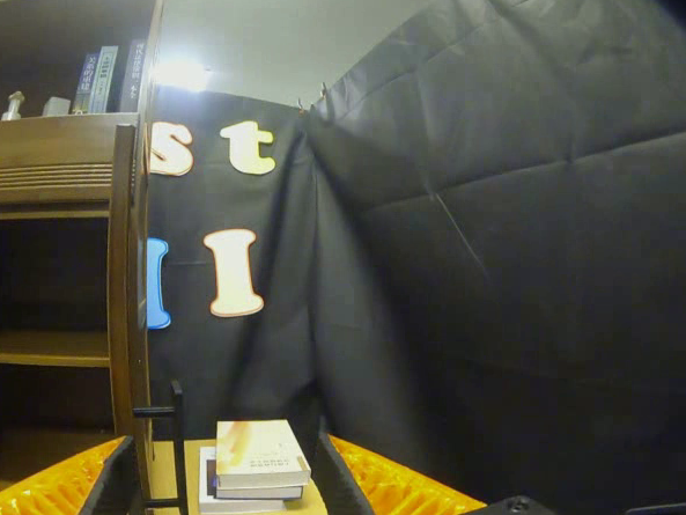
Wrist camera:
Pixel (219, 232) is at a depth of 117 cm.
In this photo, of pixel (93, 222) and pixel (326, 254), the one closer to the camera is pixel (93, 222).
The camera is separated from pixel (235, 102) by 139 cm.
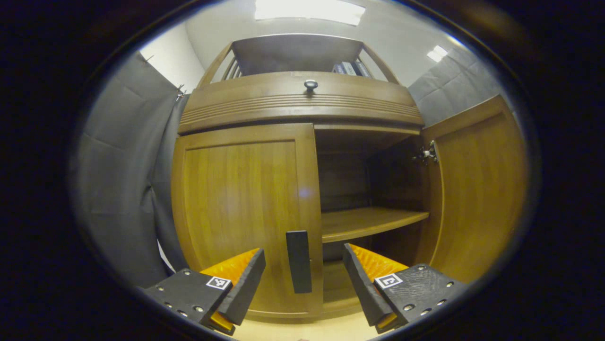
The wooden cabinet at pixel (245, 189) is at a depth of 23 cm.
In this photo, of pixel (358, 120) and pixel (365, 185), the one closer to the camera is pixel (358, 120).
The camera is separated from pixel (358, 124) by 26 cm.
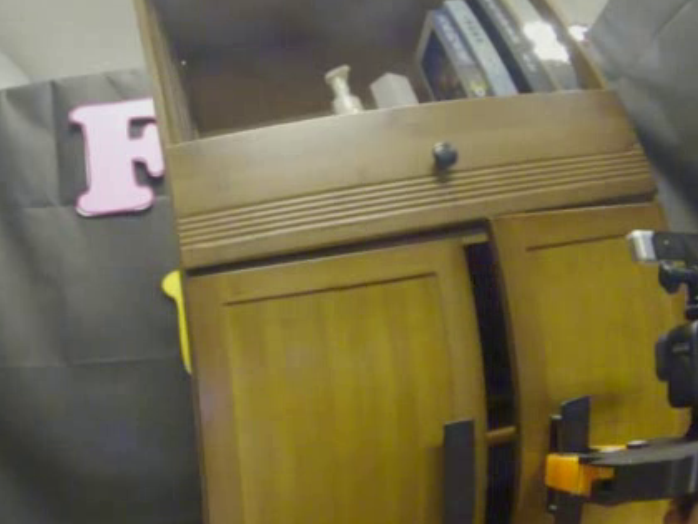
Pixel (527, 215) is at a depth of 48 cm.
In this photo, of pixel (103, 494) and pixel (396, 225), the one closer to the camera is pixel (396, 225).
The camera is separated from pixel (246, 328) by 44 cm.
